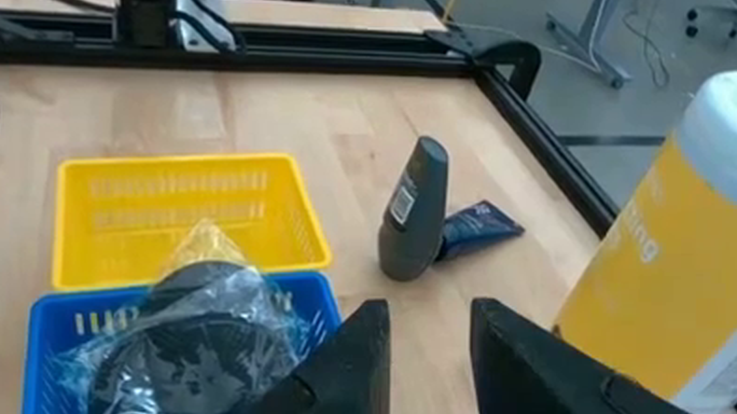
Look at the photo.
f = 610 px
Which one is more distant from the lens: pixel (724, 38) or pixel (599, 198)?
Pixel (724, 38)

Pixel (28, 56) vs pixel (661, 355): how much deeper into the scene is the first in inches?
9.6 inches

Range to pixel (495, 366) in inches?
3.5 inches

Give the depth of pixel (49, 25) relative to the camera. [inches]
23.1 inches

